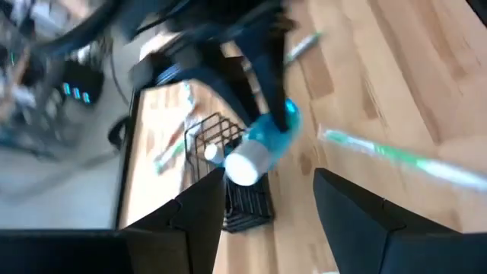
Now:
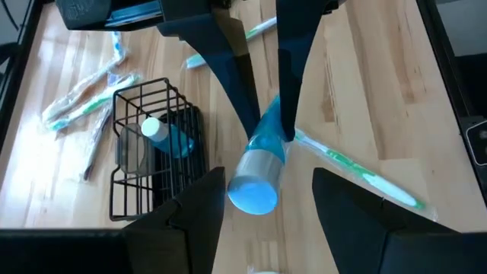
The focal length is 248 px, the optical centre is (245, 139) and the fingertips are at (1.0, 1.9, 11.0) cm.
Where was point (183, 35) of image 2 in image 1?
[196, 75]
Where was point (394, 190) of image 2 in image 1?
[456, 174]
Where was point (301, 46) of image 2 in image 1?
[262, 63]
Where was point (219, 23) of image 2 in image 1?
[214, 61]
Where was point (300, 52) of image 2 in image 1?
[262, 67]
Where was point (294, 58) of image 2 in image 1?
[259, 72]
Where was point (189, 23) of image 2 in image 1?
[195, 68]
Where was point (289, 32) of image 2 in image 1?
[252, 55]
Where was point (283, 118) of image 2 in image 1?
[273, 115]
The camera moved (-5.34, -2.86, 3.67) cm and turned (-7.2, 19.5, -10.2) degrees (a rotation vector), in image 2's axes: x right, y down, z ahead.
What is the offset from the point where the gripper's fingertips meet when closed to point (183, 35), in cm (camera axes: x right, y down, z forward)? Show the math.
In image 1: (196, 75)
Lens distortion: small
Corrected for the turn = (196, 75) rotated by (7.2, -19.5, 10.2) degrees = (112, 11)
Disparity in x = 112 - 183 = -71 px
Pixels from centre = 112 - 245 = -133 px
Depth = (focal length * move right - pixels from centre * move ahead) / disparity = (248 * (-5.34) - (-133) * 3.67) / (-71) = (-1324.32 - (-488.11)) / (-71) = -836.21 / (-71) = 11.8 cm
Right of the camera = (x - centre x) * depth / focal length = (183 - 245) * 11.8 / 248 = -3.0 cm
Down from the camera = (y - centre y) * depth / focal length = (35 - 139) * 11.8 / 248 = -4.9 cm
Offset = (right, down, depth) - fingertips = (-3.0, -4.9, 11.8) - (1.0, 1.9, 11.0) = (-4.0, -6.8, 0.8) cm
Between the fingers? no
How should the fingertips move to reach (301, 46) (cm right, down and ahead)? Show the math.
In image 1: (262, 63)
Lens distortion: small
Corrected for the turn = (262, 63) rotated by (7.2, -19.5, 10.2) degrees = (192, 21)
Disparity in x = 192 - 301 = -109 px
Pixels from centre = 192 - 245 = -53 px
Depth = (focal length * move right - pixels from centre * move ahead) / disparity = (248 * (-5.34) - (-53) * 3.67) / (-109) = (-1324.32 - (-194.51)) / (-109) = -1129.81 / (-109) = 10.4 cm
Right of the camera = (x - centre x) * depth / focal length = (301 - 245) * 10.4 / 248 = 2.3 cm
Down from the camera = (y - centre y) * depth / focal length = (46 - 139) * 10.4 / 248 = -3.9 cm
Offset = (right, down, depth) - fingertips = (2.3, -3.9, 10.4) - (1.0, 1.9, 11.0) = (1.3, -5.8, -0.6) cm
Between the fingers? no
